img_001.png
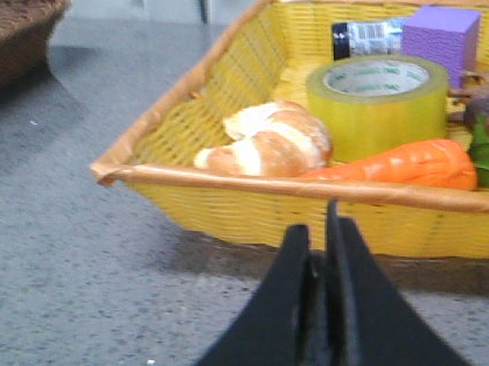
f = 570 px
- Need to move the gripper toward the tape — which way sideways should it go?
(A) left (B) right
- B
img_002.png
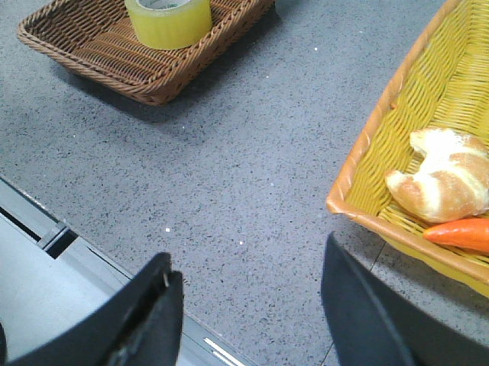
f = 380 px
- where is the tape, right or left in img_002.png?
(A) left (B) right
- A
